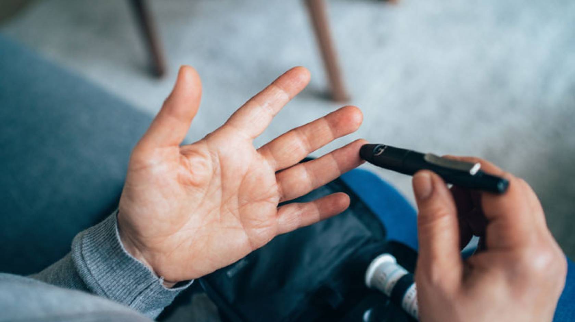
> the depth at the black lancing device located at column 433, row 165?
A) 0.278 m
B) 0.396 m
B
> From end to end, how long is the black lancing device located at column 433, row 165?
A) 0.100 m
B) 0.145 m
A
